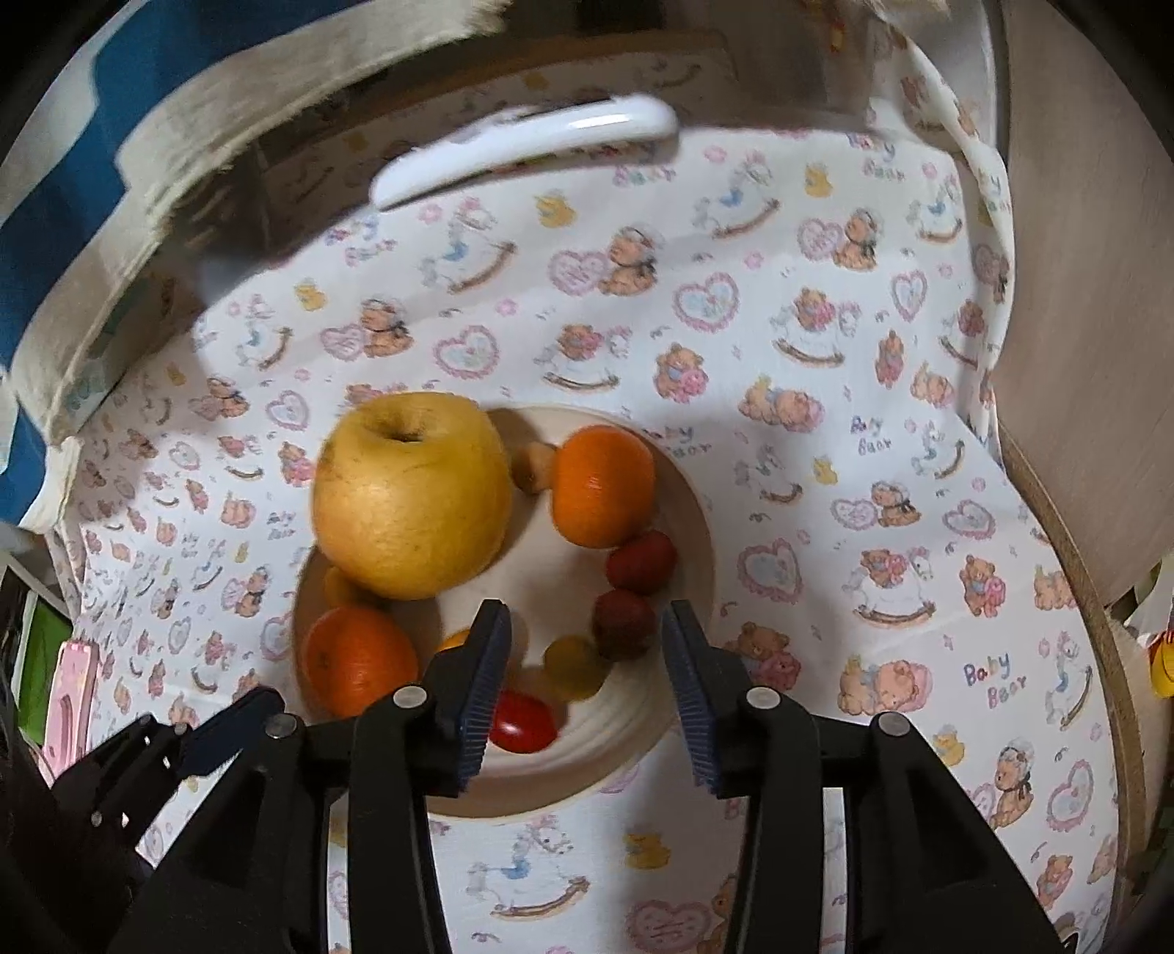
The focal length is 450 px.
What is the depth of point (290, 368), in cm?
21.9
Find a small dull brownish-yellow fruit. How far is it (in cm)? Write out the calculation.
Position in the image: (532, 465)
Edges: (527, 493), (536, 442)
Apparent size = √((536 − 527)² + (493 − 442)²) = 52 px
Actual size ≈ 2.5 cm
Depth = focal length × actual size / apparent size = 450 × 2.5 / 52 = 21.6 cm
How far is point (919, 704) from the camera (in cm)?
13.4
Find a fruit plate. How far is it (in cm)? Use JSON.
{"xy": [548, 581], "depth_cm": 19.2}
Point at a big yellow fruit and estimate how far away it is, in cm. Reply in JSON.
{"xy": [413, 488], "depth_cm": 14.9}
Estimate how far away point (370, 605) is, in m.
0.19
